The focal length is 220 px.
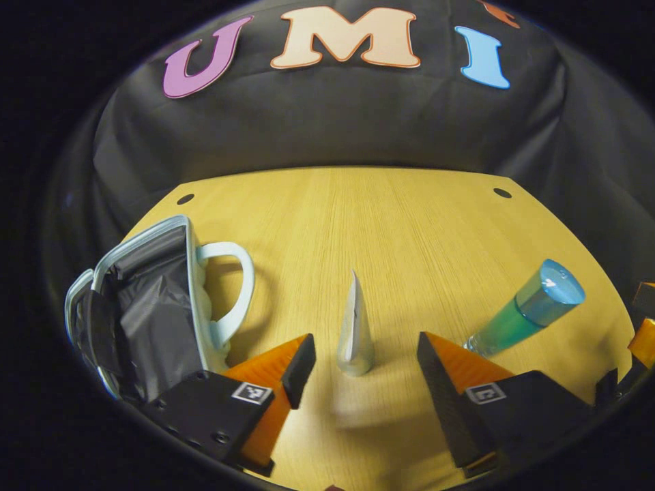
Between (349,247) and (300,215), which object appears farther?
(300,215)

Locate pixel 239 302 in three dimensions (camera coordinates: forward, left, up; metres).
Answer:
(0.186, 0.084, -0.058)

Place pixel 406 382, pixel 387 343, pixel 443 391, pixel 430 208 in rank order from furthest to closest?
pixel 430 208, pixel 387 343, pixel 406 382, pixel 443 391

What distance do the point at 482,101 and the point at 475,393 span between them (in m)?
0.654

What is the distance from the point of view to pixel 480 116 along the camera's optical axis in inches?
14.25

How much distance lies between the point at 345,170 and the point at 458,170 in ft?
1.036

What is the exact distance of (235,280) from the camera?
261 mm

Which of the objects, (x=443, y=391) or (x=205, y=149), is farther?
(x=205, y=149)

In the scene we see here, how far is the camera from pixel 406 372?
0.157 meters

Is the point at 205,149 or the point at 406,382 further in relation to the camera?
the point at 205,149

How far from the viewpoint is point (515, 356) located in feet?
0.446

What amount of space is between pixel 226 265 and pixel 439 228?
12.79 inches

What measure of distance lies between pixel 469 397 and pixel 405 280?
0.194m

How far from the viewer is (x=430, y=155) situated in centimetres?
47.0

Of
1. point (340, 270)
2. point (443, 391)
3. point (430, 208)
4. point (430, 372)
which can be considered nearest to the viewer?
point (443, 391)

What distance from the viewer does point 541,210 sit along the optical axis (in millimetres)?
345

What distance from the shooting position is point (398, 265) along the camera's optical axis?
26.0cm

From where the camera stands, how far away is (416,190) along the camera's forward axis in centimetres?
41.1

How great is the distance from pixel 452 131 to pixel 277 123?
43.4cm

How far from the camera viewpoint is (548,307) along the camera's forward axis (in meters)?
0.069

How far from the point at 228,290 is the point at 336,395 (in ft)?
0.604

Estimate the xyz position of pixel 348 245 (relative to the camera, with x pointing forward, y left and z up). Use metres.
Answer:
(0.296, -0.028, -0.001)

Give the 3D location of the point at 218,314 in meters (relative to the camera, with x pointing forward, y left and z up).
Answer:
(0.224, 0.132, -0.088)
